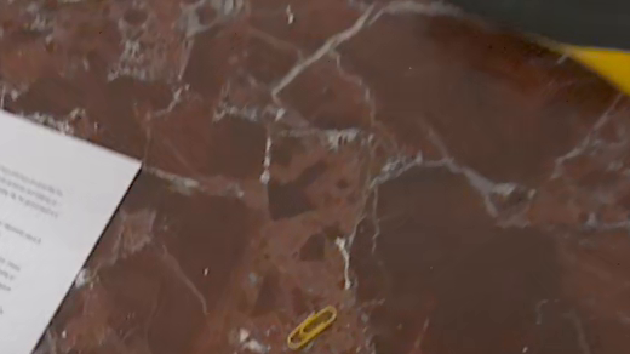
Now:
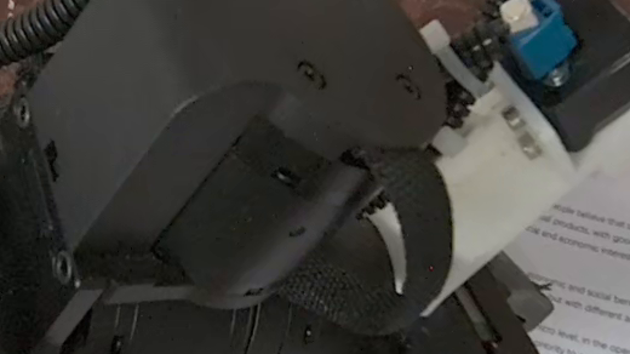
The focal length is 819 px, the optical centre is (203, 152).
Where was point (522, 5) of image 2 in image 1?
moved
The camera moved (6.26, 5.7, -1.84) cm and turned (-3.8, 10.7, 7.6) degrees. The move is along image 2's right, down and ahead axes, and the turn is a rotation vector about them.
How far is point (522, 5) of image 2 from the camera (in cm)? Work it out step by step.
In image 1: it moved, so can't triangulate
Depth ≈ 22.6 cm
